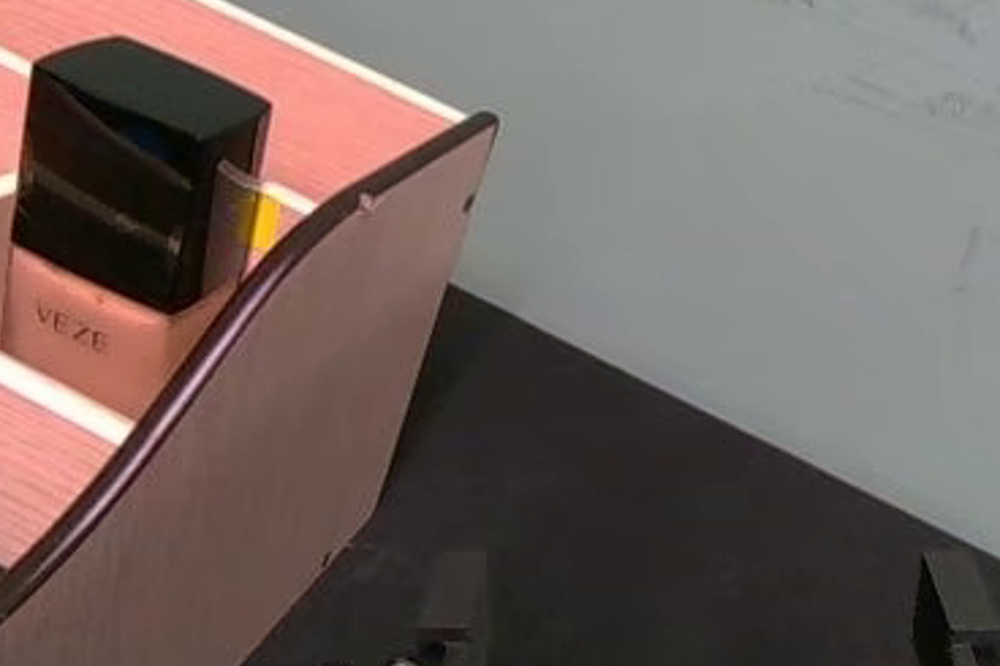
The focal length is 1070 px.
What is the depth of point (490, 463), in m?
0.37
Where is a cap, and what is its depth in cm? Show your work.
Position in the image: (137, 145)
Opposite edges: (118, 292), (157, 51)
Size in pixels = sqrt((157 - 118)^2 + (292 - 51)^2) = 244 px
Real size: about 4.8 cm
Distance = focal length * real size / size in pixels = 1070 * 4.8 / 244 = 21.0 cm
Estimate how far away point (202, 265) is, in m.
0.21
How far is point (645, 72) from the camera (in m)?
0.42
